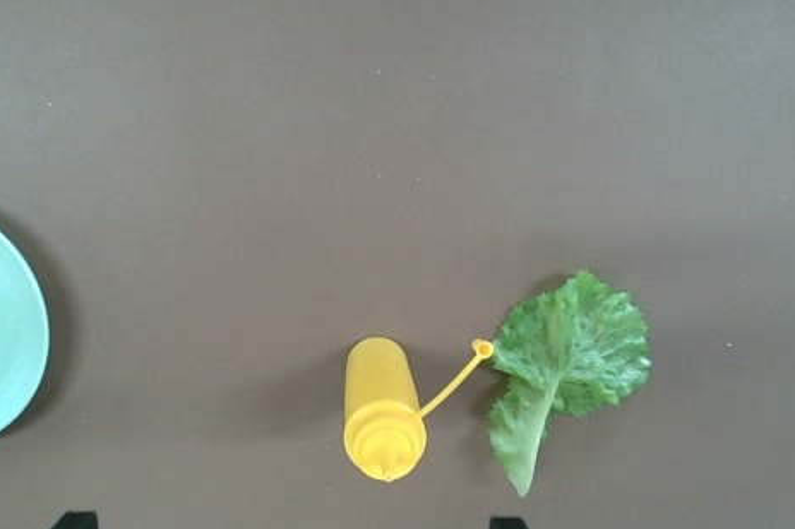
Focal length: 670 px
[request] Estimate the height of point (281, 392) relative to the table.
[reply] 0.000 meters
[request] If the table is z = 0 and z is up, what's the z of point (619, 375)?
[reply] 0.015 meters
